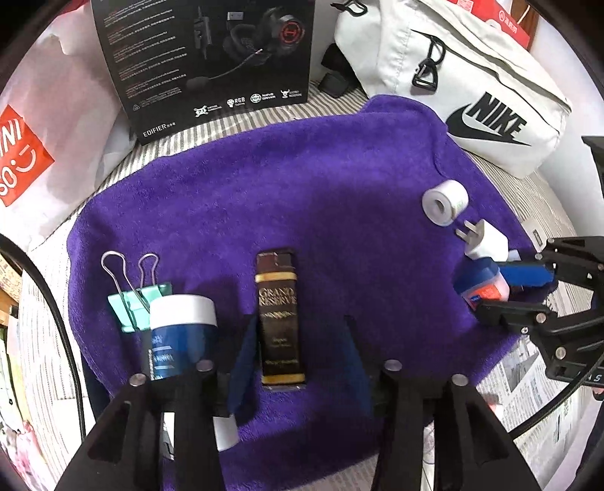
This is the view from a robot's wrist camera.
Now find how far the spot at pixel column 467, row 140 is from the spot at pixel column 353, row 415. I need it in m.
0.303
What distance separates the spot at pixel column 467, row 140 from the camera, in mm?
196
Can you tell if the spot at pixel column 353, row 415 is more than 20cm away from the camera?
No
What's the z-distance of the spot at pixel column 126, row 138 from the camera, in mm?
180
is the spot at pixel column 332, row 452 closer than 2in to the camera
No
